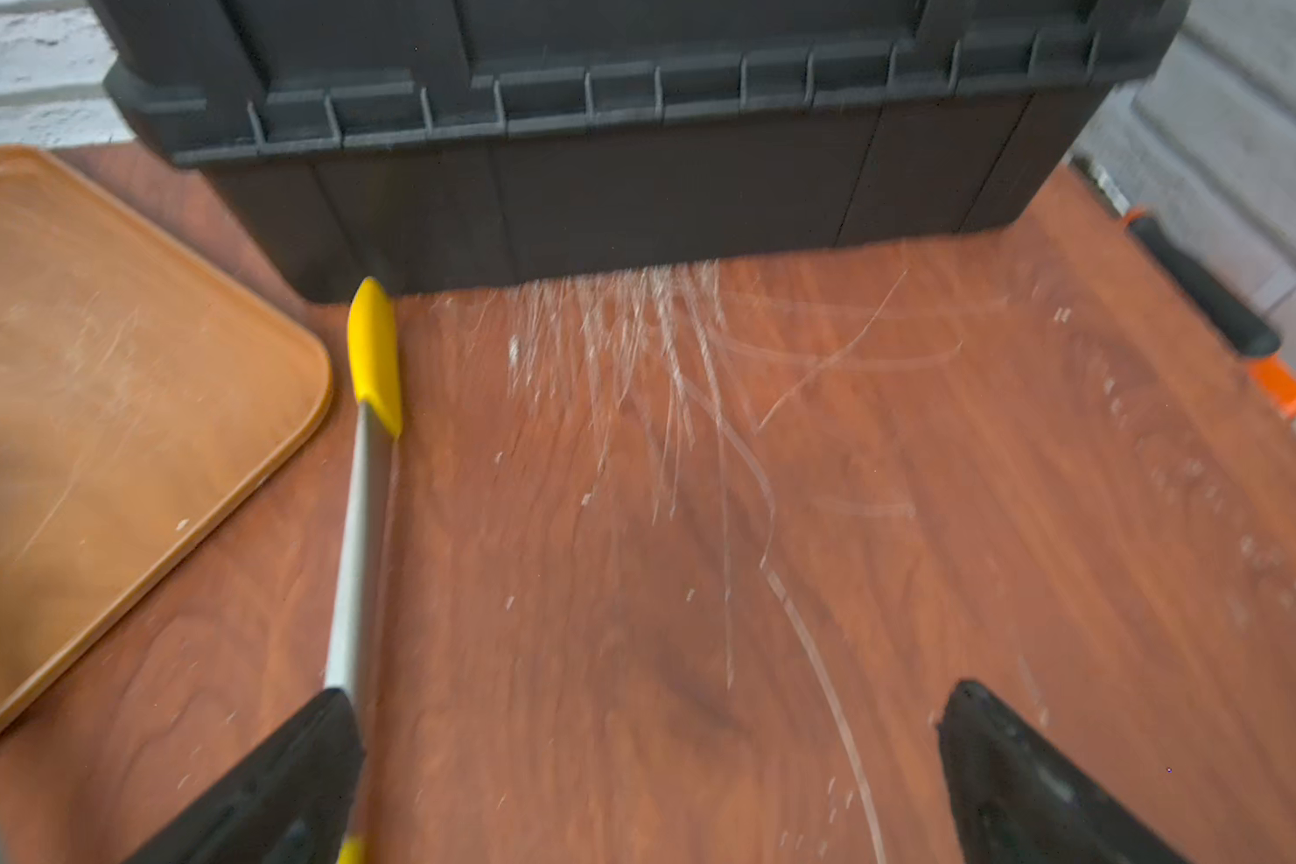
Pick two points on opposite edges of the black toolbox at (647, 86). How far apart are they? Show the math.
Actual span ≈ 38.6 cm
Edge pixels: (106, 86), (1116, 86)
Span in the image = 1116 − 106 = 1010 px
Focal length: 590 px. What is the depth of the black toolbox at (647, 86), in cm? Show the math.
Depth = focal length × actual span ÷ span in the image = 590 × 38.6 ÷ 1010 = 22.5 cm
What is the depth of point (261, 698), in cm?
20.0
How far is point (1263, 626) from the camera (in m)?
0.223
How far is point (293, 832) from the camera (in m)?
0.081
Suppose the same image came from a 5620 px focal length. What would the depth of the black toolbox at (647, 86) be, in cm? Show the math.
Depth = focal length × actual span ÷ span in the image = 5620 × 38.6 ÷ 1010 = 214.8 cm
